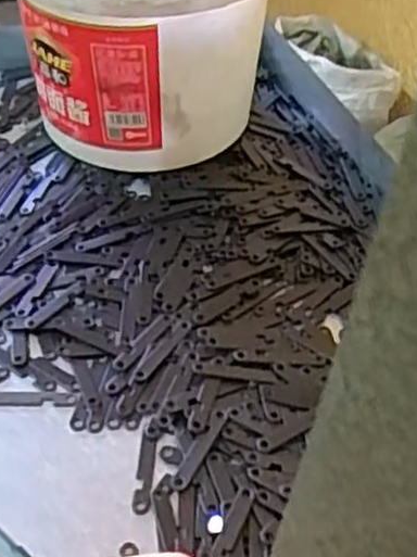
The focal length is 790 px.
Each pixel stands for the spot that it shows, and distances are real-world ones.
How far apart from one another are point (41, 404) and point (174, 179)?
0.20m

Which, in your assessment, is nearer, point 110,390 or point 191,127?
point 110,390

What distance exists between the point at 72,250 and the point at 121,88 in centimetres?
11.0

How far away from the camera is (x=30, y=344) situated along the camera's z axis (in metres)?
0.45

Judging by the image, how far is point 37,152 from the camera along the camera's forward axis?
1.878ft

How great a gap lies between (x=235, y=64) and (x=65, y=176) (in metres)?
0.14

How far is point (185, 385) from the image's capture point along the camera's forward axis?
432mm

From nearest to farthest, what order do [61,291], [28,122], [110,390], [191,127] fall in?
[110,390], [61,291], [191,127], [28,122]

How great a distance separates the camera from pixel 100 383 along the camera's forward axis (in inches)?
17.14

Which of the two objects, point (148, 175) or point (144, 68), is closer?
point (144, 68)

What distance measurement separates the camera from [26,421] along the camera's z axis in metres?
0.42

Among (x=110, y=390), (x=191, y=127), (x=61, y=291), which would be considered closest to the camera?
(x=110, y=390)

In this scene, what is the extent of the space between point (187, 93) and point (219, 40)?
43 mm

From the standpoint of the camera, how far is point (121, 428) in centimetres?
41.8

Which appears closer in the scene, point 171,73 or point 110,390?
point 110,390

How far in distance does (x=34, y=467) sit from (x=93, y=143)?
0.24 m

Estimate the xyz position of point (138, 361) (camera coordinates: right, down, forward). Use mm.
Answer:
(-39, 46, 444)

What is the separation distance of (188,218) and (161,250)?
3.7 cm

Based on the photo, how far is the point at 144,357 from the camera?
44.7 centimetres

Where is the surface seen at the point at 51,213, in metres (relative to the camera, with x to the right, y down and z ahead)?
(-0.106, -0.044, 0.528)

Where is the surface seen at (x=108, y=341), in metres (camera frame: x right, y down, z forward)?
(-0.058, 0.036, 0.455)

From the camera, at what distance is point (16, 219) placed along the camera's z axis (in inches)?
20.46

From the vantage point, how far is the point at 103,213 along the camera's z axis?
529 millimetres
